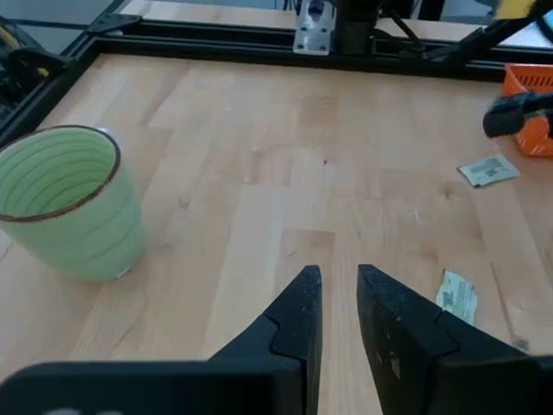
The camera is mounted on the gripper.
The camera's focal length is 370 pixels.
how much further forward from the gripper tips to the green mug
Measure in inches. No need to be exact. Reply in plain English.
Along the tool axis, the green mug sits beyond the tool tip by 7in.
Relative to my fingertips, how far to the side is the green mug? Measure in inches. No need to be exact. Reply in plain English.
The left/right displacement of the green mug relative to the tool tip is 8in to the left.
